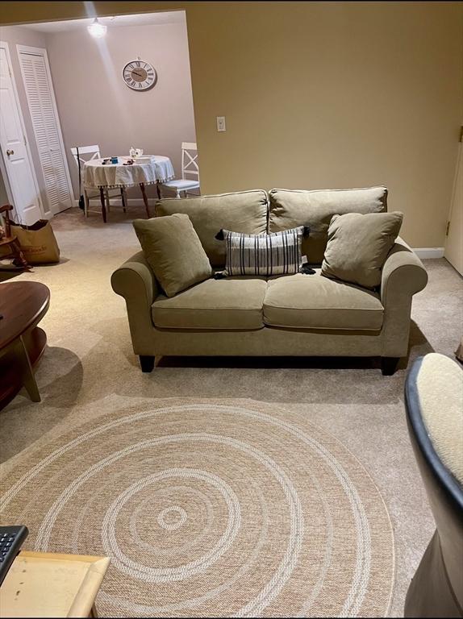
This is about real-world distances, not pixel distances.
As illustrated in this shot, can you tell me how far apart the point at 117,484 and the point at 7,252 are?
3306 mm

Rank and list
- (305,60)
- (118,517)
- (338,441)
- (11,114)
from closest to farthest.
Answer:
1. (118,517)
2. (338,441)
3. (305,60)
4. (11,114)

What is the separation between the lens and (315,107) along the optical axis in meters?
3.72

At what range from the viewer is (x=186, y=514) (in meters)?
1.75

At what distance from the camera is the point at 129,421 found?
2.27 m

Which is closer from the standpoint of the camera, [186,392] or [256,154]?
[186,392]

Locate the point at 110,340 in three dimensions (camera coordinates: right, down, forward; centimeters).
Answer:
(-79, 20, 310)

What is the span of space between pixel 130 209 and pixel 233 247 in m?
4.36

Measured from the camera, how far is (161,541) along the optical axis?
164cm

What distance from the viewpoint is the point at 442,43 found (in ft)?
11.0

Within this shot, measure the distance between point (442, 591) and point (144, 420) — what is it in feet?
6.16

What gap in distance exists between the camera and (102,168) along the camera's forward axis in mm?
5508

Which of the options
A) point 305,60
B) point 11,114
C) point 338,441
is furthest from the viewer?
point 11,114

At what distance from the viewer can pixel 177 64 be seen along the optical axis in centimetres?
623

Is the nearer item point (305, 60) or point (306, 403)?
point (306, 403)

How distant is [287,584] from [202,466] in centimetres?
63

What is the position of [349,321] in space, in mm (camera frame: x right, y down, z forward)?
(593, 59, 2398)

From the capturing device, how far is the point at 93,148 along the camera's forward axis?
6.38 m

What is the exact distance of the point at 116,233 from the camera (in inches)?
221

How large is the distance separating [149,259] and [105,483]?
3.94ft

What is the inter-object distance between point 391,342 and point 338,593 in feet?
4.35

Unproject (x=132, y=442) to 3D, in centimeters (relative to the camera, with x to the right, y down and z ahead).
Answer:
(-44, 59, 212)

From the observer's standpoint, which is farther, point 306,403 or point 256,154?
point 256,154
